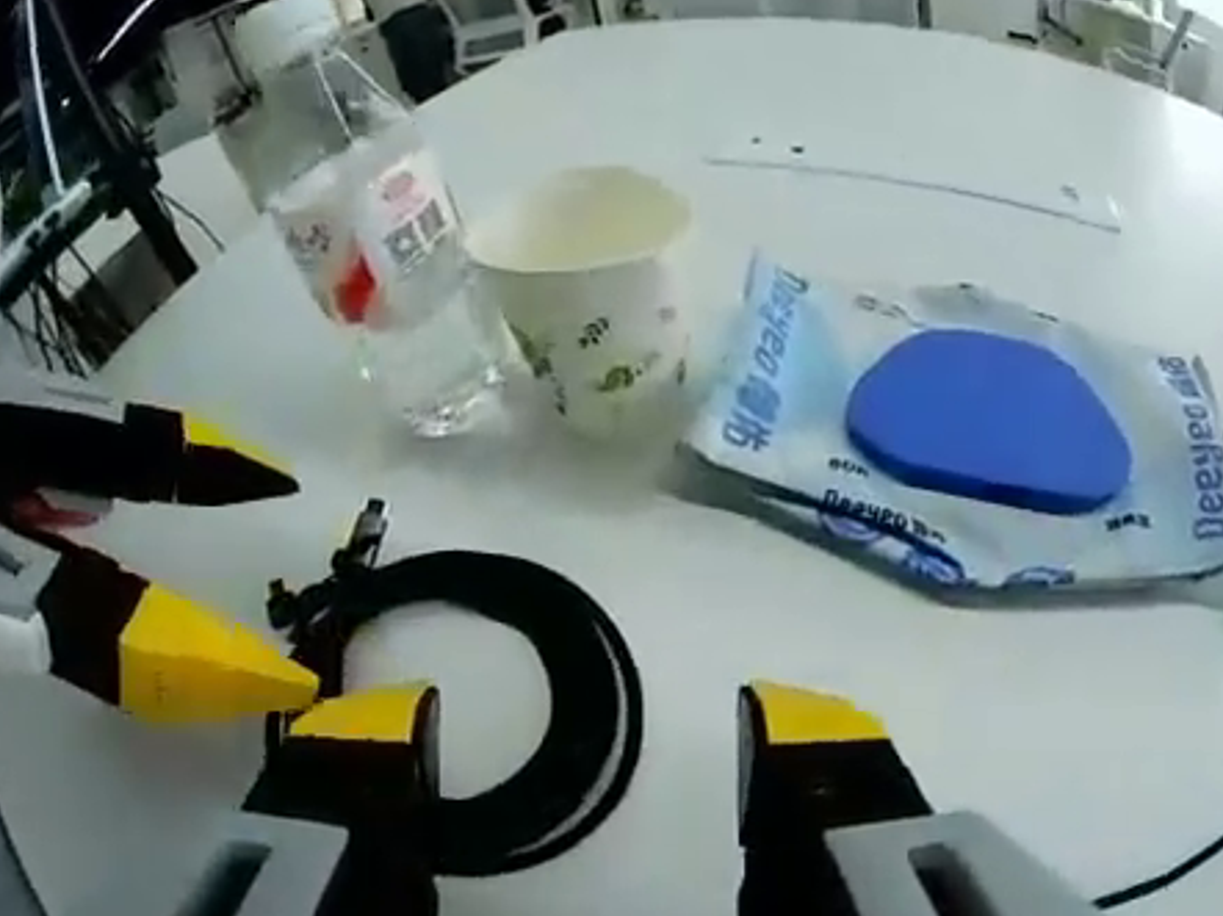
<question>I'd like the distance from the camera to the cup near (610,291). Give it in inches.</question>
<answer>6.1 in.</answer>
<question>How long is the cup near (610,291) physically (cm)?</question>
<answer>8.9 cm.</answer>
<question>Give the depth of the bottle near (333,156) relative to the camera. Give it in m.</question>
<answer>0.151 m.</answer>
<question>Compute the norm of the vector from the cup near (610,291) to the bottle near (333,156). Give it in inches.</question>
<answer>3.7 in.</answer>
